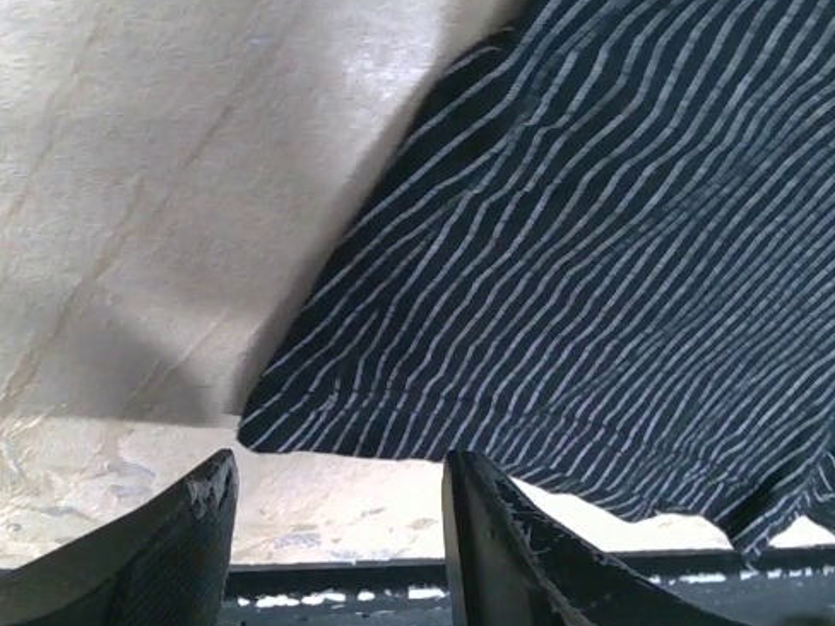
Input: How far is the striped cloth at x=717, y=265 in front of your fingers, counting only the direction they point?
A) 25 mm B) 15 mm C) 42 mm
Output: C)
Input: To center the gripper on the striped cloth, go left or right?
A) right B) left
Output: A)
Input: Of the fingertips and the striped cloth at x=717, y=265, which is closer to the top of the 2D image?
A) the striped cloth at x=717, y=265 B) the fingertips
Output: A)
